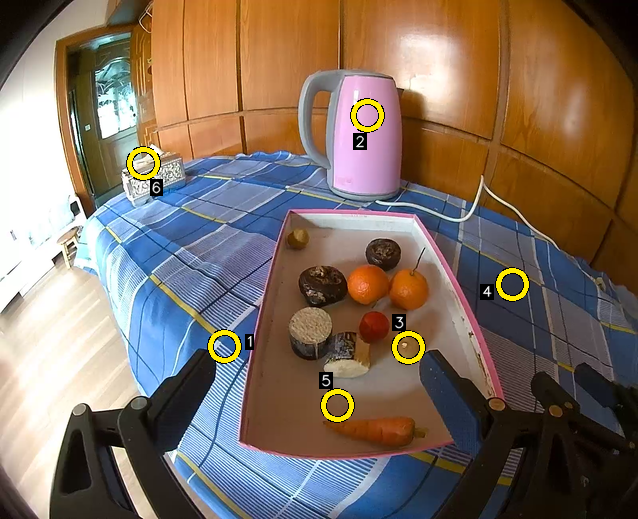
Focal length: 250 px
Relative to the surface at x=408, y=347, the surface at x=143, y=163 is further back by 284 millimetres.
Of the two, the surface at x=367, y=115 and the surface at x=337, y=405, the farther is the surface at x=367, y=115.
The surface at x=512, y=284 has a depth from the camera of 275 millimetres.
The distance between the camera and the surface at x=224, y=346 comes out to 207 millimetres.
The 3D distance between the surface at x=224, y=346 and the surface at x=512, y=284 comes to 378 millimetres.
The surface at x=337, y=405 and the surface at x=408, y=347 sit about 71 millimetres from each other.
